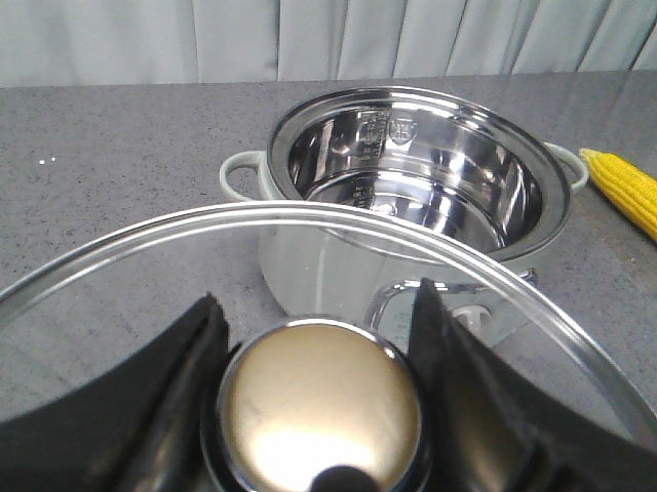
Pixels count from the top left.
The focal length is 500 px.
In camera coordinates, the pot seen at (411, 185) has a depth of 0.49 m.
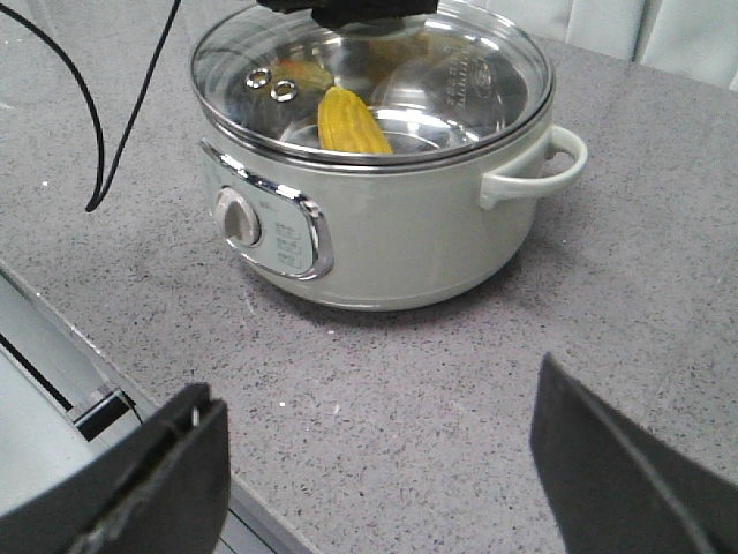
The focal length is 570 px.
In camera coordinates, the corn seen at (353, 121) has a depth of 0.42 m.
